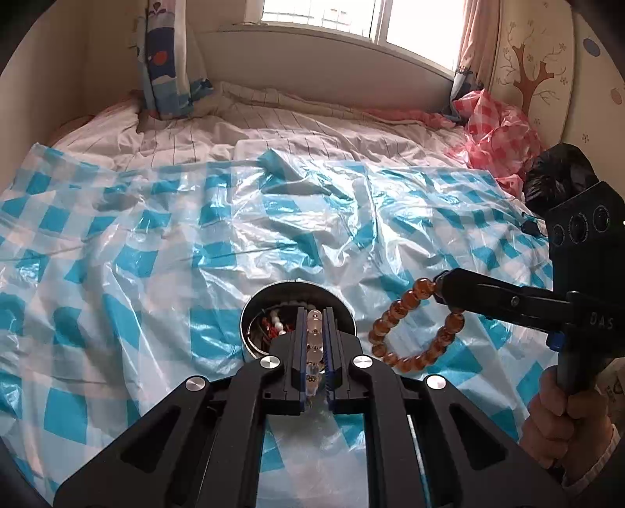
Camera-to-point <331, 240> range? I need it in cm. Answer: 34.7
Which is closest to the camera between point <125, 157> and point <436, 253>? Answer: point <436, 253>
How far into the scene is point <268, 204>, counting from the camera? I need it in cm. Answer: 39.7
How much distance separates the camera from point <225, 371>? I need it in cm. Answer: 18.4
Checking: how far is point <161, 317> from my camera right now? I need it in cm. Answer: 20.1
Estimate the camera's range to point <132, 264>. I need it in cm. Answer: 24.1
